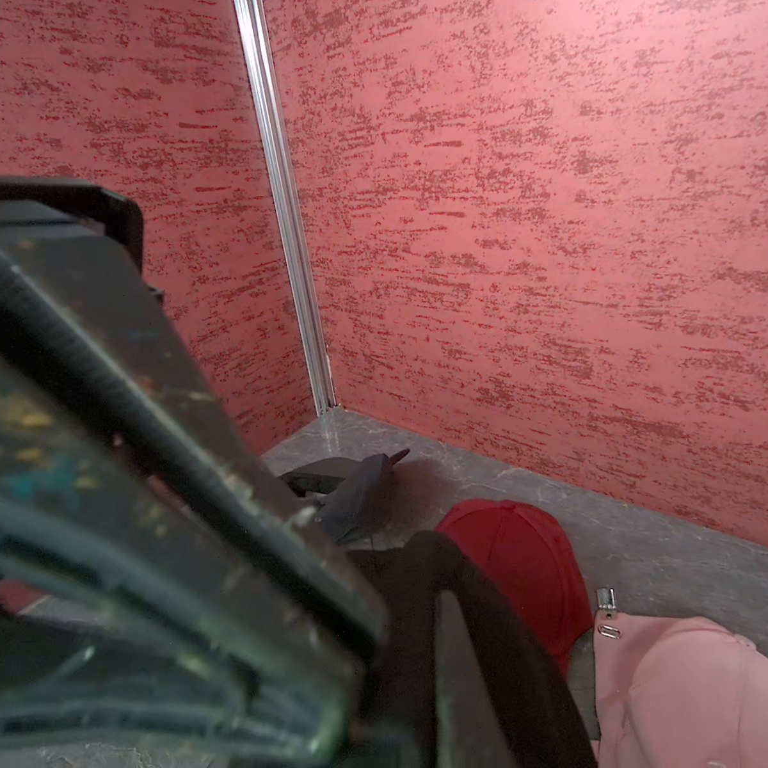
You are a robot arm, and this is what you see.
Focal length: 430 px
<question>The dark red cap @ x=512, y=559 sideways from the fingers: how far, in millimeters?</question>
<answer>84 to the right</answer>
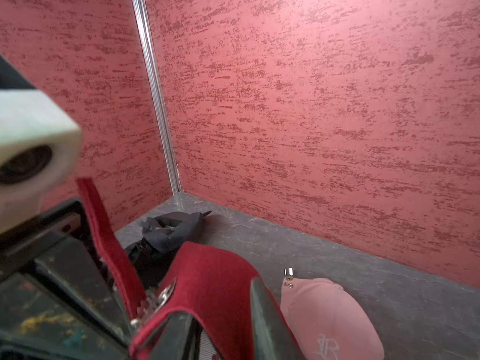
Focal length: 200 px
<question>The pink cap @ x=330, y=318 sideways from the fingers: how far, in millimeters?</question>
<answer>198 to the right</answer>
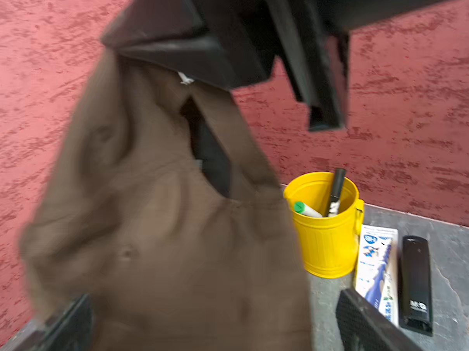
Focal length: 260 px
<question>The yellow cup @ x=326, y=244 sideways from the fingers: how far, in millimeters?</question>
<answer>152 to the right</answer>
